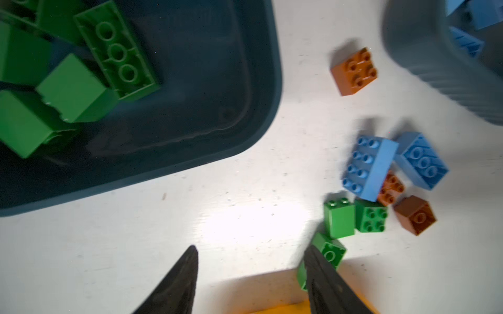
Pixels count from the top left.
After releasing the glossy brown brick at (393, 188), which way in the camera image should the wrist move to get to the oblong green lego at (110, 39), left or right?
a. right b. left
b
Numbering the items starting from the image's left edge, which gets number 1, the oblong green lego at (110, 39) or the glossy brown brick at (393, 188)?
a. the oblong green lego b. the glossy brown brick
a
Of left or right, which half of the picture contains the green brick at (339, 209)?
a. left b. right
b
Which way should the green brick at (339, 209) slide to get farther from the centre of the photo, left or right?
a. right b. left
a
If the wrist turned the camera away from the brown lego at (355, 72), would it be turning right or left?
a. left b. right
a
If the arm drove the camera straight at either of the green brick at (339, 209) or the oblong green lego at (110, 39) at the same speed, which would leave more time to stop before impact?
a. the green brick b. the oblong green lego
a
